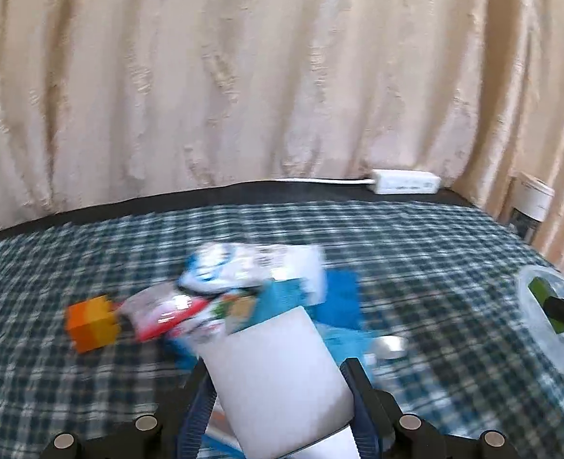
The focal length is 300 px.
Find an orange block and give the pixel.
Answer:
[93, 323]

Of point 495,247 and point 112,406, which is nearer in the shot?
point 112,406

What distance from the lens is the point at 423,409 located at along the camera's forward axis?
0.179m

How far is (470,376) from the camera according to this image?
20.5 cm

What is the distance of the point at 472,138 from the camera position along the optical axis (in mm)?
599

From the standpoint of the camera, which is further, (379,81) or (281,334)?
(379,81)

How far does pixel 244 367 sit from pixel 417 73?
0.621 m

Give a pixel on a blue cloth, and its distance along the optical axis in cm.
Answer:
(339, 301), 25.6 cm

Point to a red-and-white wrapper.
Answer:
[163, 315]

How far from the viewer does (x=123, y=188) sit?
0.475 meters

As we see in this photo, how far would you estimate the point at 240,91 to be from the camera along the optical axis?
1.487ft

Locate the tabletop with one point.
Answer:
[14, 383]

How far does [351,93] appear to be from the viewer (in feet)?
1.652

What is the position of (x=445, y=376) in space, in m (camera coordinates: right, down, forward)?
(0.145, 0.121, 0.207)

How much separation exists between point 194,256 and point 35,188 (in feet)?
1.309

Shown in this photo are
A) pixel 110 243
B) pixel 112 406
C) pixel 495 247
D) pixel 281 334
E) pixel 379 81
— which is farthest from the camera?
pixel 379 81

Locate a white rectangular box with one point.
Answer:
(279, 383)

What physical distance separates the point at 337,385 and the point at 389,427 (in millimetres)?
28

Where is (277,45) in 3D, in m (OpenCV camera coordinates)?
(-0.007, -0.304, 0.420)

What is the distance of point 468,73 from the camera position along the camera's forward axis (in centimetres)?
48.7

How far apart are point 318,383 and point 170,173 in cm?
48.6

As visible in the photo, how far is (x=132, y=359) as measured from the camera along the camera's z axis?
207mm

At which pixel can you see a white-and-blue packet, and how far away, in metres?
[250, 262], 0.264 metres
